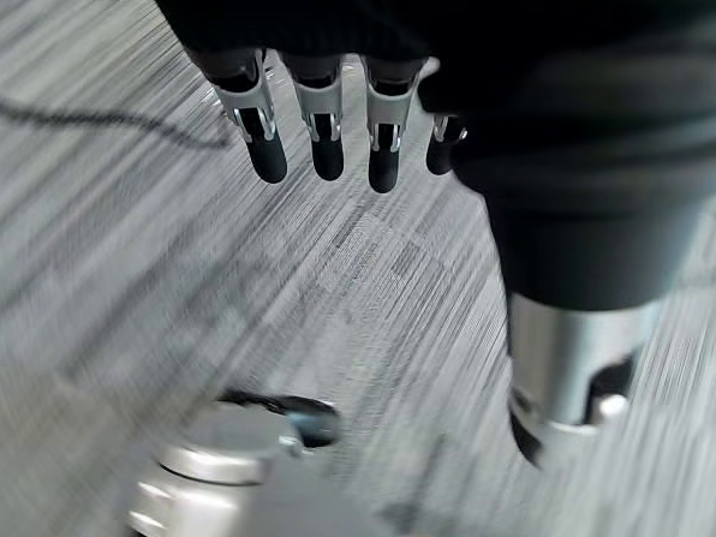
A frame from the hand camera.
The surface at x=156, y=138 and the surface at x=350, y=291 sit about 44 centimeters from each other.
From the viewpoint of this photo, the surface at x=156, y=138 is 67 centimeters away.
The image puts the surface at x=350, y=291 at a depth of 65 centimeters.
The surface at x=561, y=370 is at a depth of 9 centimeters.
